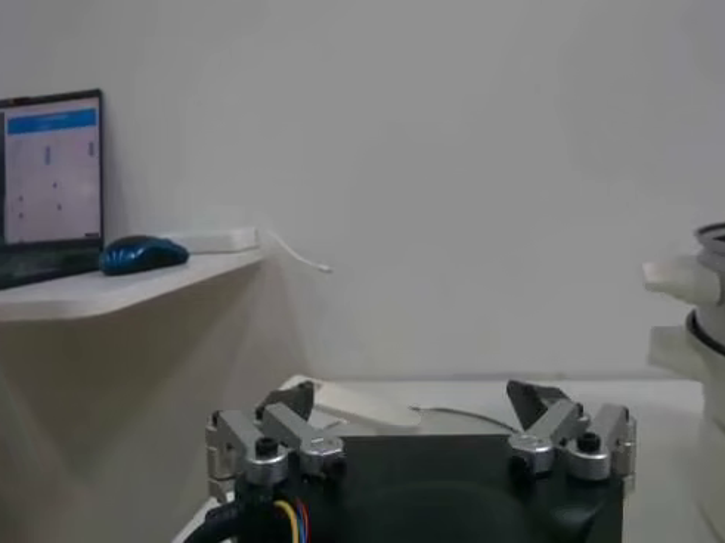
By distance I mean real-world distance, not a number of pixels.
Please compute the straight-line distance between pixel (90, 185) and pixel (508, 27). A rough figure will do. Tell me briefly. Pixel (90, 185) and pixel (508, 27) are 65 cm apart.
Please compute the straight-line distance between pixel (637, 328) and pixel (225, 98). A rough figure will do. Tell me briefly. Pixel (637, 328) and pixel (225, 98) are 66 cm apart.
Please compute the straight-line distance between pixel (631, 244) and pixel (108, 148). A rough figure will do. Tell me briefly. Pixel (631, 244) and pixel (108, 148) are 78 cm apart.
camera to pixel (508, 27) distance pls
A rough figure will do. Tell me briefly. Pixel (508, 27) sits 62 cm from the camera.
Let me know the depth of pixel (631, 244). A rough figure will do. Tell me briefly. Judging by eye, pixel (631, 244) is 62 cm from the camera.
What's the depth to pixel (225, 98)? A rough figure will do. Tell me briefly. From the lens, pixel (225, 98) is about 72 cm away.
